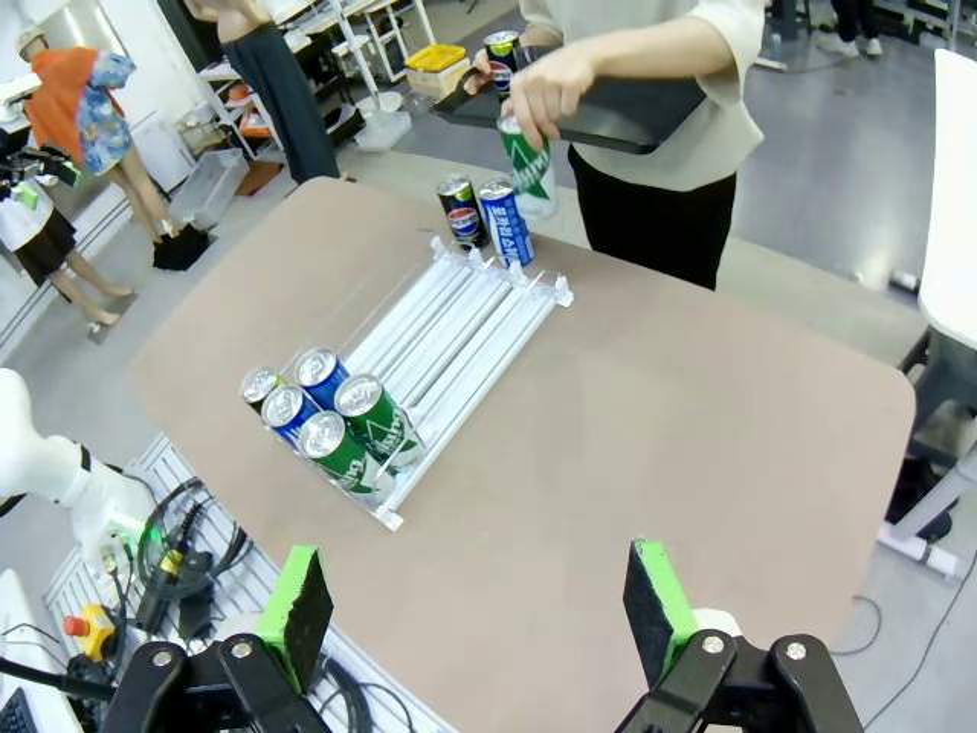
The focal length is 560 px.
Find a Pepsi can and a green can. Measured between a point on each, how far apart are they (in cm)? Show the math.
Pepsi can: pixel (496, 194), depth: about 69.3 cm
Green can: pixel (382, 426), depth: about 55.5 cm
Difference across the image: about 31.1 cm
Depth difference = 69.3 - 55.5 = 13.8 cm
Total distance = sqrt(difference across the image^2 + depth difference^2) = sqrt(31.1^2 + 13.8^2) = 34.0 cm
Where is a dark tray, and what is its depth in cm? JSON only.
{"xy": [629, 115], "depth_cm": 64.5}
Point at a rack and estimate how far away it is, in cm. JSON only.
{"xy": [446, 342], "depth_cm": 73.8}
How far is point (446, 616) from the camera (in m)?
0.538
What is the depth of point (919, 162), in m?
1.893
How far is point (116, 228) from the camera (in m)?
3.493
